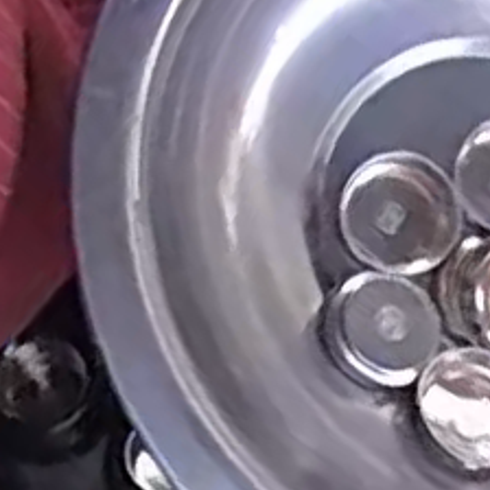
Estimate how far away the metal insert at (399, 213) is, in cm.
46.7
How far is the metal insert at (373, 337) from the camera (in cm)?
44.7
